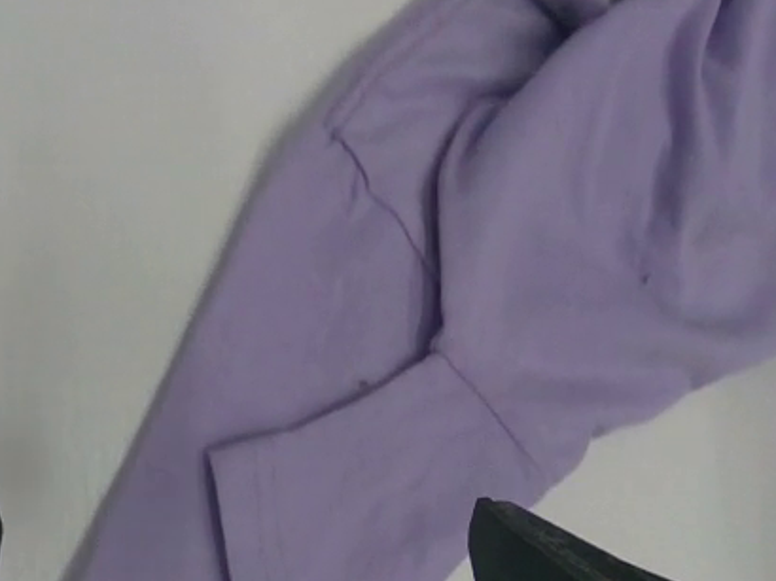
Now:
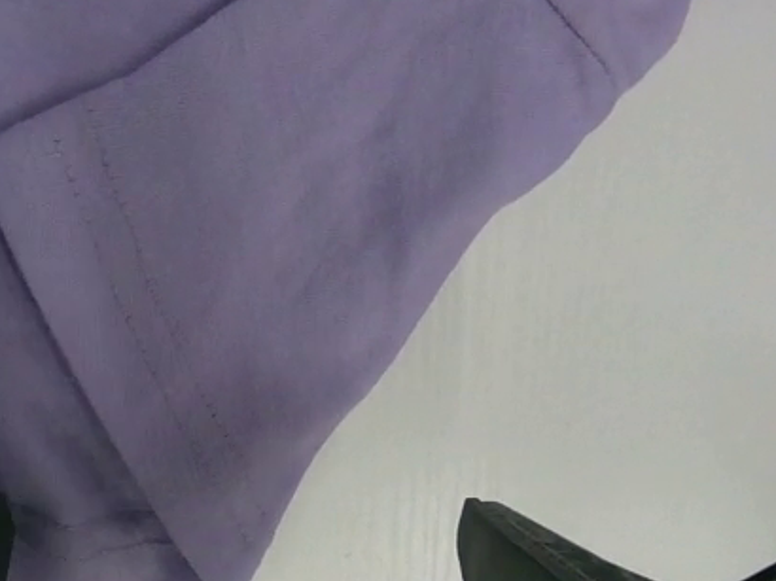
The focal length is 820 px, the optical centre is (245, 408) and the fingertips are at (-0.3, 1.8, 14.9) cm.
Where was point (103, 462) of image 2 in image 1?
out of view
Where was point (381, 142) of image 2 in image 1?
[415, 491]
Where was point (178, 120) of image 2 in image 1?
[313, 457]
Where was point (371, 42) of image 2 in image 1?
[413, 437]
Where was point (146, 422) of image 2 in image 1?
out of view
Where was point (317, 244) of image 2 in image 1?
[374, 542]
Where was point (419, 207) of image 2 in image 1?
[433, 531]
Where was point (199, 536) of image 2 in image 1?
out of view
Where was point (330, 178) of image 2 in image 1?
[385, 506]
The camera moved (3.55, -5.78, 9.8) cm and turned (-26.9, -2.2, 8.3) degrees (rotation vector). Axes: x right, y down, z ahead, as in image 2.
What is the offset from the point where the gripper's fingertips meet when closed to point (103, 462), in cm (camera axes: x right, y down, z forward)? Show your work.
Match in image 1: out of view, so can't triangulate
Depth ≈ 15.6 cm
Right of the camera = (x - centre x) · depth / focal length = (103 - 245) · 15.6 / 820 = -2.7 cm
Down from the camera = (y - centre y) · depth / focal length = (462 - 408) · 15.6 / 820 = 1.0 cm
Offset = (right, down, depth) - fingertips = (-2.7, 1.0, 15.6) - (-0.3, 1.8, 14.9) = (-2.4, -0.8, 0.7) cm
If I closed now, would that point be between the fingertips? maybe
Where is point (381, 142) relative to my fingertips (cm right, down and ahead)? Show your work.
Match in image 1: (415, 491)
Lens distortion: small
Corrected for the turn = (415, 491) rotated by (26.9, 2.2, -8.3) degrees = (444, 60)
Disparity in y = 60 - 142 = -82 px
Pixels from centre = 60 - 408 = -348 px
Depth = (focal length · move down - pixels from centre · move ahead) / disparity = (820 · (-5.78) - (-348) · 9.8) / (-82) = (-4739.6 - (-3410.4)) / (-82) = -1329.2 / (-82) = 16.2 cm
Right of the camera = (x - centre x) · depth / focal length = (381 - 245) · 16.2 / 820 = 2.7 cm
Down from the camera = (y - centre y) · depth / focal length = (142 - 408) · 16.2 / 820 = -5.3 cm
Offset = (right, down, depth) - fingertips = (2.7, -5.3, 16.2) - (-0.3, 1.8, 14.9) = (3.0, -7.1, 1.3) cm
If I closed now, would that point be between the fingertips? no
